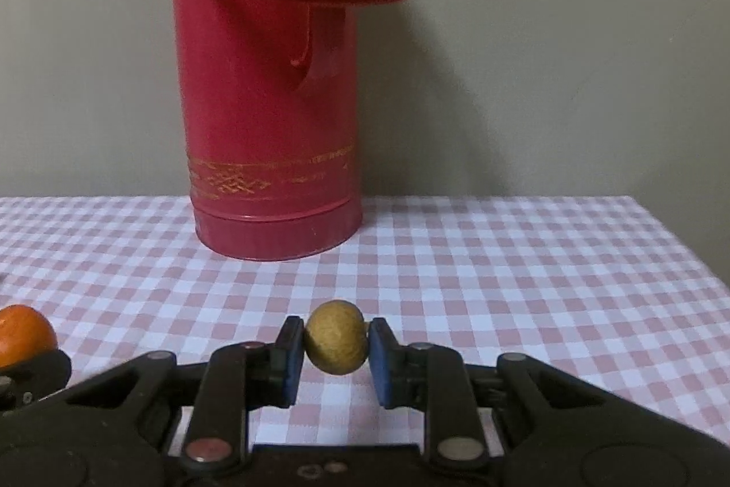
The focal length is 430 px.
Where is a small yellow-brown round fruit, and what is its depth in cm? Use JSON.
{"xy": [336, 337], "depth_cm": 13.0}
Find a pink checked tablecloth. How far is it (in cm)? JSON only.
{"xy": [548, 273], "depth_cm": 30.1}
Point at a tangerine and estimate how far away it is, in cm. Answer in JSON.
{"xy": [18, 336], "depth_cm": 14.2}
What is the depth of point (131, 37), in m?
0.40
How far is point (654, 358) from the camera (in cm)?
20.8
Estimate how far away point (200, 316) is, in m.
0.27
